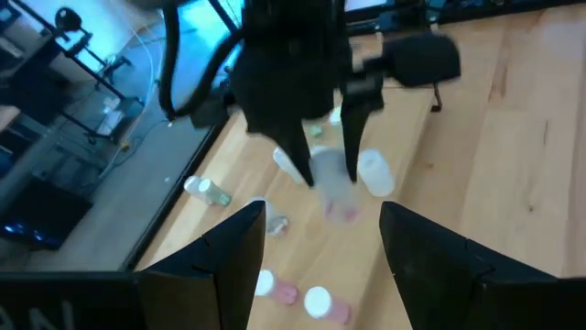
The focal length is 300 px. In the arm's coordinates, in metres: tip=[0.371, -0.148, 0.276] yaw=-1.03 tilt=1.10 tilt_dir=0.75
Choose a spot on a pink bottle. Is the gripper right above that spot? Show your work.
Pink bottle: pixel (276, 289)
Spot straight below the gripper: below the picture
Offset right in the picture: about -0.117 m
Offset up in the picture: about 0.050 m
Picture right, in the arm's axes = (cos(yaw), sin(yaw)) = (cos(-1.03), sin(-1.03)) = (0.515, -0.857)
Picture up, in the arm's axes = (-sin(yaw), cos(yaw)) = (0.857, 0.515)
Move = offset right * picture right + offset up * picture up = -0.117 * (0.515, -0.857) + 0.050 * (0.857, 0.515) = (-0.017, 0.126) m
Goal = tip + move = (0.371, -0.148) + (-0.017, 0.126) = (0.354, -0.022) m
Distance to move = sqrt((-0.017)^2 + 0.126^2) = 0.127 m
Lined up (within 0.02 m)? 0.127 >= 0.02, so no
